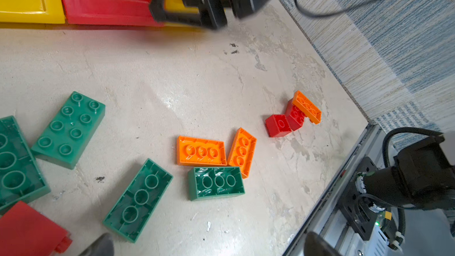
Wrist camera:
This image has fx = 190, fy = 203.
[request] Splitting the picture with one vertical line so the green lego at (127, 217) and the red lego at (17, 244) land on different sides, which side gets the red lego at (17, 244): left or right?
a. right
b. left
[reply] b
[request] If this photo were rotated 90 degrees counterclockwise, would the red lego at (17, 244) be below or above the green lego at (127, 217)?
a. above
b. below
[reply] b
